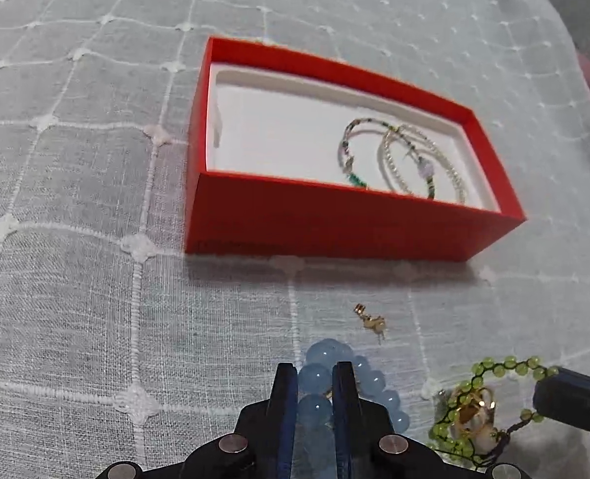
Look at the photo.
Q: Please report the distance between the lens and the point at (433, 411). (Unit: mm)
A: About 159 mm from the camera.
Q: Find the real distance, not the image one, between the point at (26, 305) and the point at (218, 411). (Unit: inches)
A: It's about 3.7 in.
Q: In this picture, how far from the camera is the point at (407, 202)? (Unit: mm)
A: Close to 150 mm.
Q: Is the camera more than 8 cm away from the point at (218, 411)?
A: Yes
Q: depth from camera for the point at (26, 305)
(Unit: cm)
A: About 11.9 cm.
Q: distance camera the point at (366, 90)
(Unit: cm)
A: Close to 20.1 cm.
